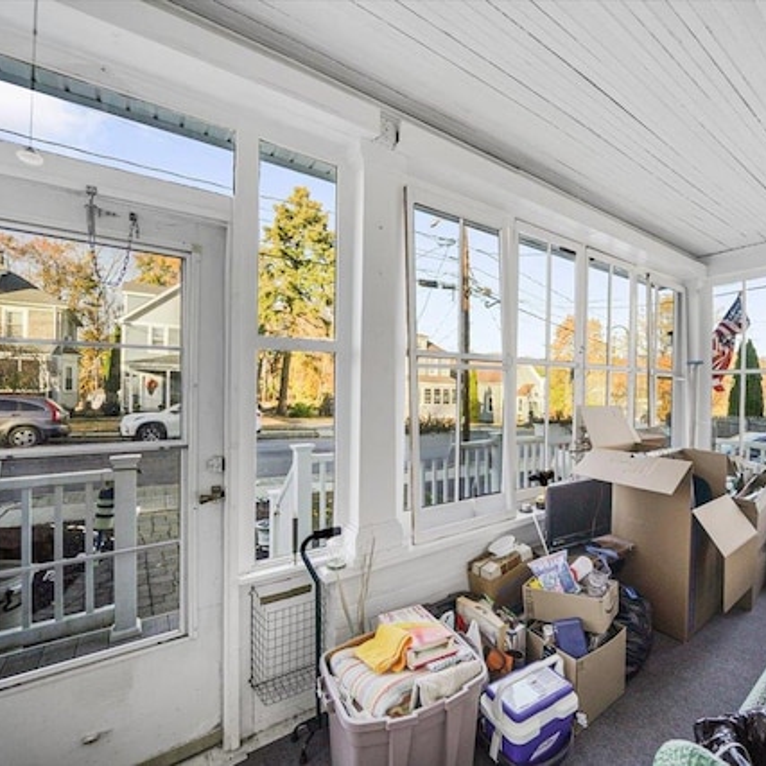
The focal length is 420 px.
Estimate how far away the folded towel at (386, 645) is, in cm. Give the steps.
Opposite edges: (355, 647), (409, 647)
Physical span ≈ 19.7 cm
Span in pixels = 409 - 355 = 54 px
Depth = focal length * physical span / span in pixels = 420 * 19.7 / 54 = 153.2 cm
